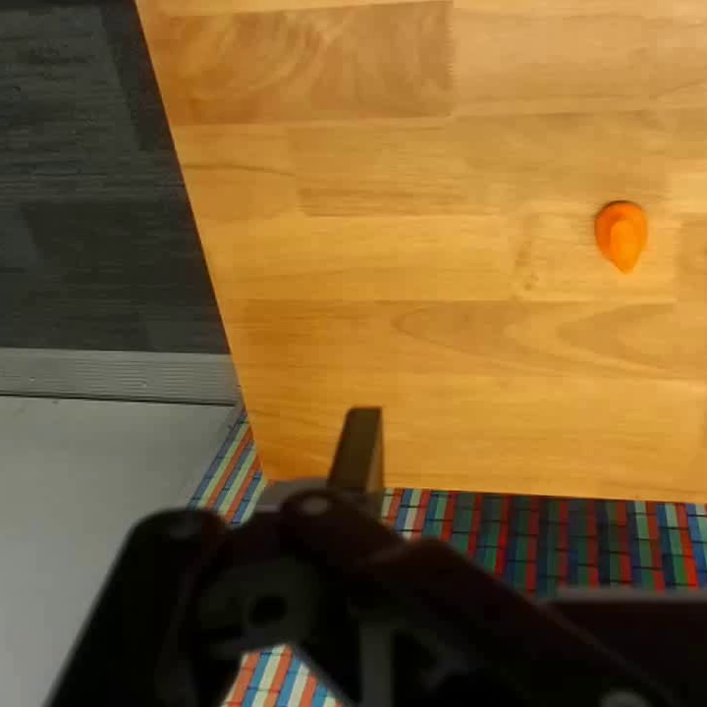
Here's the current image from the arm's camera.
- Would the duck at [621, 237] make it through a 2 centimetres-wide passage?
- no
